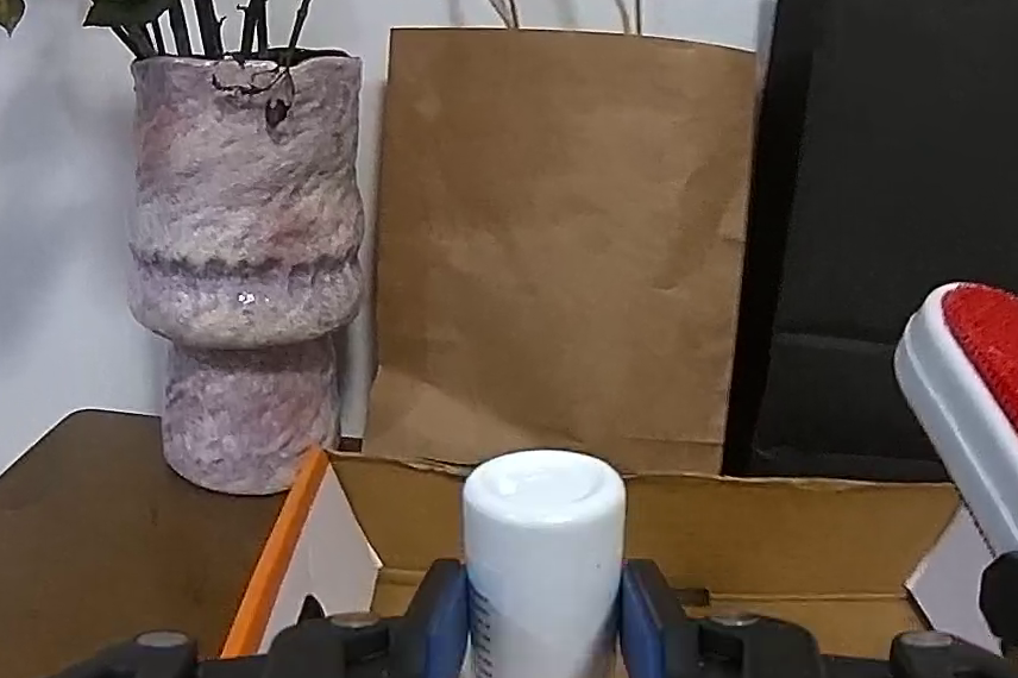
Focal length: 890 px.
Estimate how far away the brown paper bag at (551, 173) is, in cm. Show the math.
Real span ~ 20.2 cm
Opposite edges: (382, 160), (746, 190)
Apparent span = sqrt((746 - 382)**2 + (190 - 160)**2) = 365 px
Depth = focal length * real span / apparent span = 890 * 20.2 / 365 = 49.3 cm
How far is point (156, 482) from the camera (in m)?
0.477
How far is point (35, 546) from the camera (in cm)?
39.8
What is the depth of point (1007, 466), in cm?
17.1
